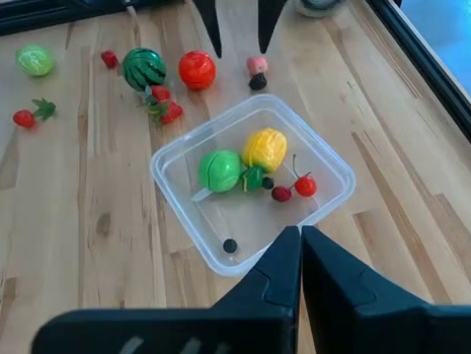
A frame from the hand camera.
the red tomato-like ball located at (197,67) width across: 53 millimeters.
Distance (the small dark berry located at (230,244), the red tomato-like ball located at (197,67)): 266 millimeters.
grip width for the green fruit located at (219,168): 50 millimeters.
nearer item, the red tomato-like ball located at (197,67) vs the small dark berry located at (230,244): The small dark berry.
